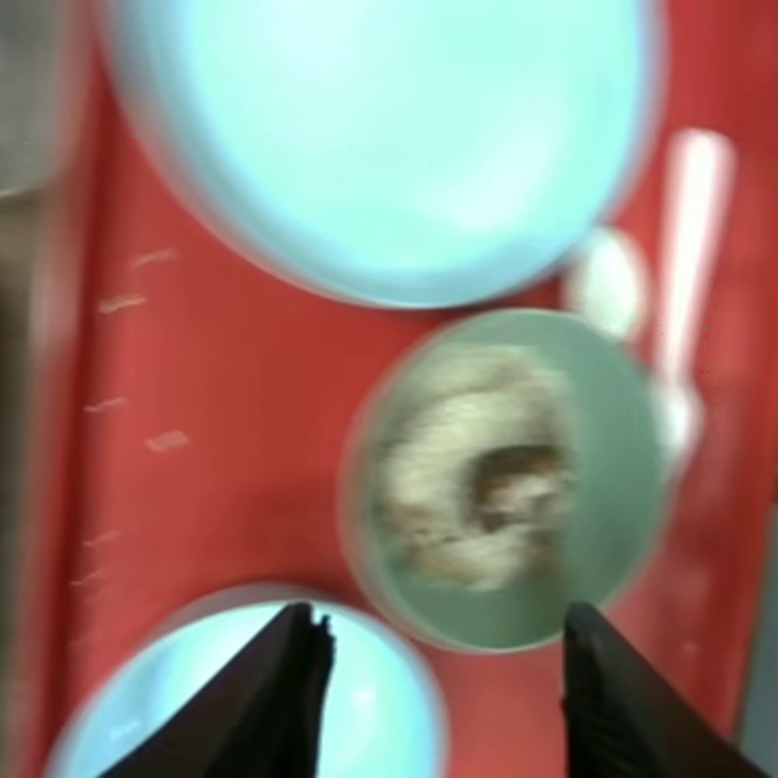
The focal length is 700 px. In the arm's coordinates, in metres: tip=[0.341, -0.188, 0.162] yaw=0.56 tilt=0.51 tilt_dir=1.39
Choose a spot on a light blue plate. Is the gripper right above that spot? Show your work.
Light blue plate: at (405, 139)
Going straight down, the gripper lands at: (276, 444)
Gap right in the picture: about 0.045 m
Gap up in the picture: about 0.112 m
Picture right, in the arm's axes = (cos(yaw), sin(yaw)) = (cos(0.56), sin(0.56)) = (0.847, 0.531)
Picture up, in the arm's axes = (-sin(yaw), cos(yaw)) = (-0.531, 0.847)
Move = gap right * picture right + gap up * picture up = 0.045 * (0.847, 0.531) + 0.112 * (-0.531, 0.847) = (-0.021, 0.119) m
Target = tip + move = (0.341, -0.188) + (-0.021, 0.119) = (0.320, -0.069) m
Distance to move = sqrt((-0.021)^2 + 0.119^2) = 0.121 m
Lined up (within 0.02 m)? 0.121 >= 0.02, so no
